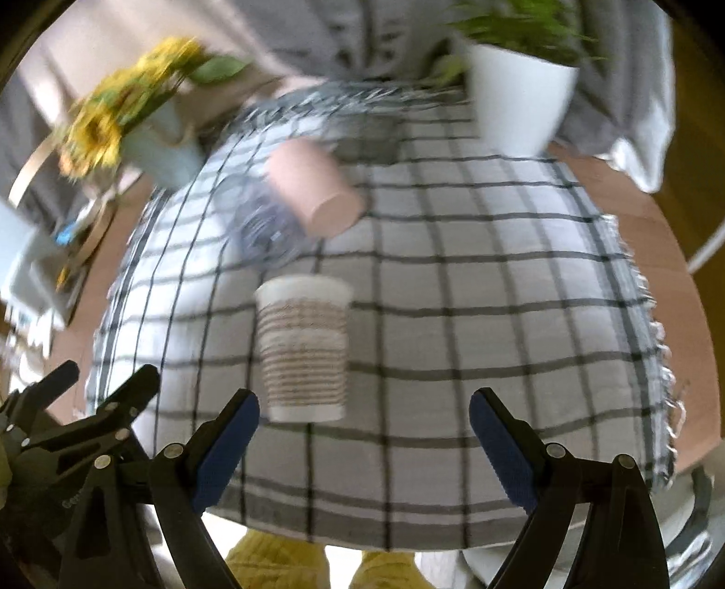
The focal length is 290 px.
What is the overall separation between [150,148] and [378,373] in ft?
1.522

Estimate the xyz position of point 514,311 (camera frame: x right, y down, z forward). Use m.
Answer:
(0.129, 0.013, 0.219)

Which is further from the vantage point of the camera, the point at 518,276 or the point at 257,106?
the point at 257,106

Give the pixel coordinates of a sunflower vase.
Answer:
(141, 134)

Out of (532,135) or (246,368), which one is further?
(532,135)

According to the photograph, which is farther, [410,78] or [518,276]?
[410,78]

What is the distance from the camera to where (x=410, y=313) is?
0.772 feet

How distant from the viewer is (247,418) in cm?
9.6

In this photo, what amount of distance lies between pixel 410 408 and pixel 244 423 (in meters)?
0.138

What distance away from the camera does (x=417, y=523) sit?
15.5 centimetres

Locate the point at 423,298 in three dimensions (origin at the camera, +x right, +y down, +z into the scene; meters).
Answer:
(0.051, 0.003, 0.240)

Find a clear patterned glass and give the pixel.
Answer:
[262, 226]

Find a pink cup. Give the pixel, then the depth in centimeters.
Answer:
(312, 189), 24.5 centimeters

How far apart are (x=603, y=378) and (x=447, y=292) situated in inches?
6.58

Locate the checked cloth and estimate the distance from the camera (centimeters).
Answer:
(452, 291), 23.8 centimeters

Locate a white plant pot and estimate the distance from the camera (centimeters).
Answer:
(522, 97), 23.2 centimeters

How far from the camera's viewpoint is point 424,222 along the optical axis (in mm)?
279

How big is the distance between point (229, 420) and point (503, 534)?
0.209 m

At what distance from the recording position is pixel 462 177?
0.999 ft

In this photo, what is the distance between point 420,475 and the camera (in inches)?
6.80

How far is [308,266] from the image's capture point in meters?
0.274

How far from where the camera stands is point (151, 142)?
0.304 m
